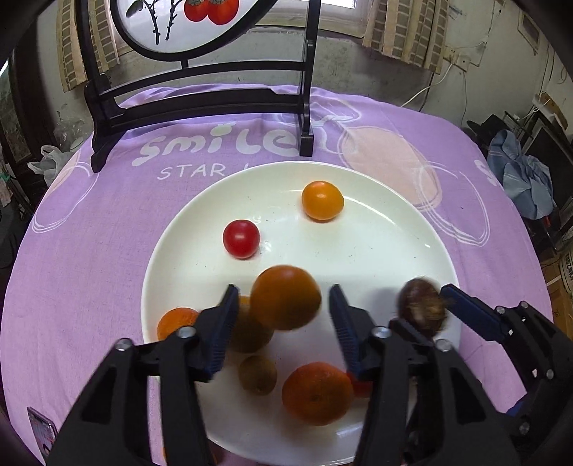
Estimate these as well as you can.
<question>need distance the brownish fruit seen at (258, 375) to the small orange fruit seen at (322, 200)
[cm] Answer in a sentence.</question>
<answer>A string stretched from the brownish fruit seen at (258, 375) to the small orange fruit seen at (322, 200) would measure 14.5cm.</answer>
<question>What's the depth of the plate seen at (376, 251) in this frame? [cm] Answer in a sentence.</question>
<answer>The estimated depth of the plate seen at (376, 251) from the camera is 19.2cm.</answer>
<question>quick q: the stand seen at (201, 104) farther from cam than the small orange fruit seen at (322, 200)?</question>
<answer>Yes</answer>
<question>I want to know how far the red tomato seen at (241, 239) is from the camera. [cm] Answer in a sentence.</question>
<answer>The red tomato seen at (241, 239) has a depth from the camera of 16.6cm.</answer>
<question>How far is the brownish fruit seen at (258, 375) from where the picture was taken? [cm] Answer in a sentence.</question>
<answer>The camera is separated from the brownish fruit seen at (258, 375) by 11.3cm.</answer>
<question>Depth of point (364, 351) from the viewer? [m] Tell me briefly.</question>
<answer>From the viewpoint of this photo, point (364, 351) is 0.069m away.</answer>
